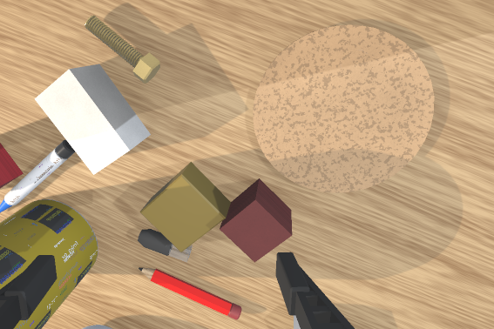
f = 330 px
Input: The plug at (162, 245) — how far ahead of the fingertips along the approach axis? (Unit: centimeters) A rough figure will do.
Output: 11 centimeters ahead.
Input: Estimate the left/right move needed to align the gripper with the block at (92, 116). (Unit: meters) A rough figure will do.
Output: About 0.05 meters to the left.
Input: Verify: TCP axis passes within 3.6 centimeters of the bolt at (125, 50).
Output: no
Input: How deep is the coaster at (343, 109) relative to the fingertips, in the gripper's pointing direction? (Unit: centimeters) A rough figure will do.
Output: 8 centimeters in the pointing direction.
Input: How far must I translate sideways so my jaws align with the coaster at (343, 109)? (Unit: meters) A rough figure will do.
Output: It comes to 0.10 meters to the right.
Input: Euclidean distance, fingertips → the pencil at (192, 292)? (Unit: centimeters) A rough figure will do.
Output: 15 centimeters.
